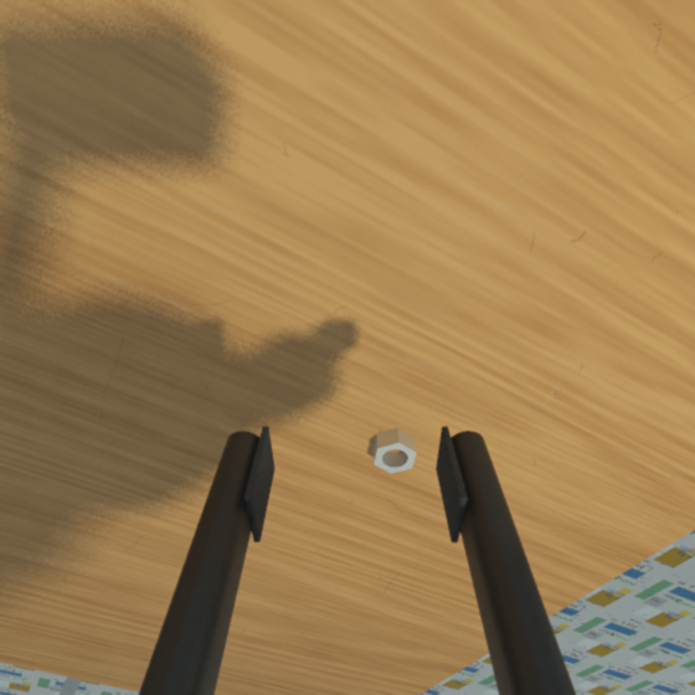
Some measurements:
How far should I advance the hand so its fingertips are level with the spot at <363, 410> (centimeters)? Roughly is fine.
8 centimeters
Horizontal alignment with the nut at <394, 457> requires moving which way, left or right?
Right
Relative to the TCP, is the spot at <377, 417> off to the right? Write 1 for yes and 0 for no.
1
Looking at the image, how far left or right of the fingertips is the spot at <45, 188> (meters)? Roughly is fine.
0.11 meters left
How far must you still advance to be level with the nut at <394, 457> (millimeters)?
81 millimeters
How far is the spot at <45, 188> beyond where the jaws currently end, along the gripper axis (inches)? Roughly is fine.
3 inches
